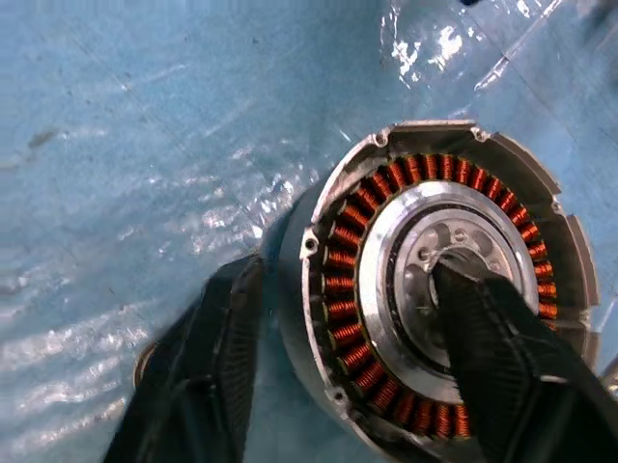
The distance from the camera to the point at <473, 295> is 8.1 centimetres.
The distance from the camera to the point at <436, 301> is 10.0 centimetres.
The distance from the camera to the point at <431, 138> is 11.4 centimetres.
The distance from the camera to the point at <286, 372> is 11.1 centimetres.
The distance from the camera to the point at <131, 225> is 10.3 centimetres.
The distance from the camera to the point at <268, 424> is 10.7 centimetres.
